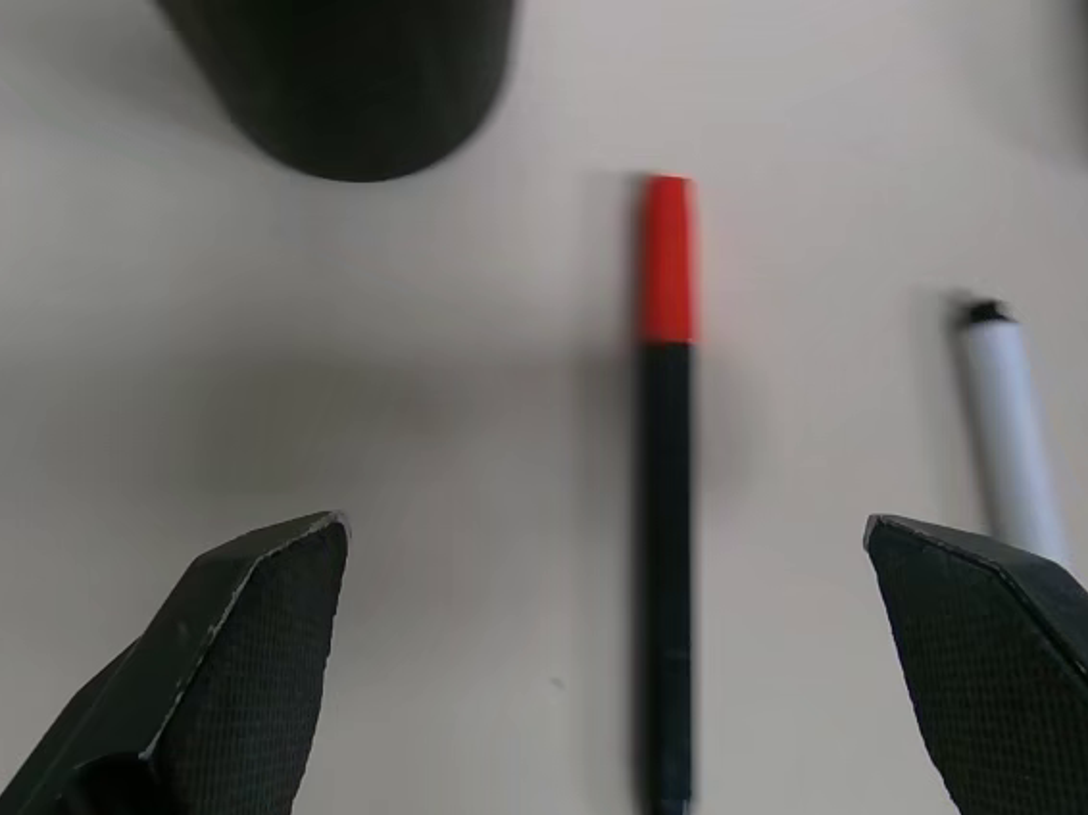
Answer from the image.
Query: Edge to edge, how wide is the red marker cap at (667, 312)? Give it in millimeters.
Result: 10 mm
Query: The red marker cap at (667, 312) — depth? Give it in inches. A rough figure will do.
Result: 6 in
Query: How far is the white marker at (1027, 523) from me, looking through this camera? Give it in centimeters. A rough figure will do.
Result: 16 cm
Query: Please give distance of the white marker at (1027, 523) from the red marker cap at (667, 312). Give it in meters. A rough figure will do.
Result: 0.09 m
